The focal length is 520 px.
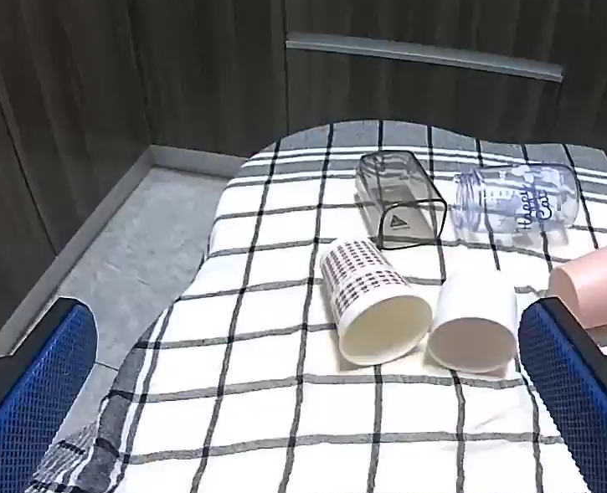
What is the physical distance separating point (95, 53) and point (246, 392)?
890 mm

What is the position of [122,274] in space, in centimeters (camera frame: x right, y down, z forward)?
(-40.7, 7.2, 111.7)

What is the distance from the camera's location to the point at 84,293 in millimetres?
1073

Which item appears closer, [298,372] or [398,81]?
[298,372]

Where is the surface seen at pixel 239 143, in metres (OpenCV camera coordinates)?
(-0.157, -0.250, 1.236)

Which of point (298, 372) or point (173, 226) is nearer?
point (298, 372)

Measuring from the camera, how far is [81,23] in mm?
900

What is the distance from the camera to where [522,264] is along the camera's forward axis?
467mm

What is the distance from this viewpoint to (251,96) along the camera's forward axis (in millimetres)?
1132

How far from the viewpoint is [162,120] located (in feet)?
4.108

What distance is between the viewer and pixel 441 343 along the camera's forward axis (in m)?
0.373

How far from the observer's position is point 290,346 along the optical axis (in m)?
0.407

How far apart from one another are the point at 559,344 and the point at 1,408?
0.335 feet

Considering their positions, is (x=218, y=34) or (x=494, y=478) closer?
(x=494, y=478)

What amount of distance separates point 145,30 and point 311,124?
45.1cm

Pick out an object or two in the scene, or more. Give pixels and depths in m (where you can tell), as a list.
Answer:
- checked cloth (313, 466): 0.332 m
- smoky square cup (397, 198): 0.541 m
- white cup (474, 321): 0.348 m
- patterned paper cup (374, 300): 0.356 m
- clear printed glass (519, 198)

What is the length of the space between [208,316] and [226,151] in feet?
2.942

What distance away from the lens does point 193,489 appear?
1.044 ft
